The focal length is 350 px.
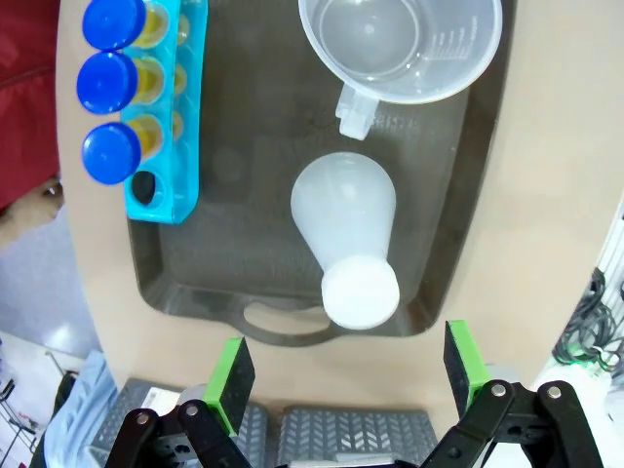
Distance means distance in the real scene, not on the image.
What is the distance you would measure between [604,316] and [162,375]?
0.758m

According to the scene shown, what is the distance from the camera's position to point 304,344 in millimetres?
325

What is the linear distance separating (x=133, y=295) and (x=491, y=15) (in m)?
0.395

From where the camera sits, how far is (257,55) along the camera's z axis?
0.784 feet

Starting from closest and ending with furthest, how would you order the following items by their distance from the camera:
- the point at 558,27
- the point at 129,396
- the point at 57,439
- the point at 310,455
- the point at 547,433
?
the point at 547,433, the point at 558,27, the point at 310,455, the point at 129,396, the point at 57,439

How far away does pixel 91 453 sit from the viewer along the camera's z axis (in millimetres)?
312

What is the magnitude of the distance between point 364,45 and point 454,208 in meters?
0.152

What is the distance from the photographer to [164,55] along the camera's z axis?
0.187m

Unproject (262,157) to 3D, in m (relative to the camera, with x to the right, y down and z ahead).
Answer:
(-0.041, -0.066, 0.277)

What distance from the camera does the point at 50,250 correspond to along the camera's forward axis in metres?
1.377

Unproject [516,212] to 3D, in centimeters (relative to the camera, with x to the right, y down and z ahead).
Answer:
(19.4, -2.7, 30.2)

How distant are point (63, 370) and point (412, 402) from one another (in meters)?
2.339

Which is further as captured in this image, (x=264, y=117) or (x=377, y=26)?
(x=264, y=117)

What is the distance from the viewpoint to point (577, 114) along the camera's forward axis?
255mm

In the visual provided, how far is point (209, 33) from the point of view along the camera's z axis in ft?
0.752

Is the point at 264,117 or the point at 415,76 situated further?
the point at 264,117

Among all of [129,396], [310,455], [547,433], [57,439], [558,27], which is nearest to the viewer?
[547,433]

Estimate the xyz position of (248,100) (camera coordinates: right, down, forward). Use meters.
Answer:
(-0.051, -0.107, 0.256)

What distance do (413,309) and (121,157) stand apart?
28.9 cm

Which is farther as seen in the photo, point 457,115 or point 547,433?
point 457,115

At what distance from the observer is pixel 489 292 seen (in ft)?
1.131

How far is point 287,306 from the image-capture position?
34.6cm

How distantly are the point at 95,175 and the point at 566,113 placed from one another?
37.4 cm
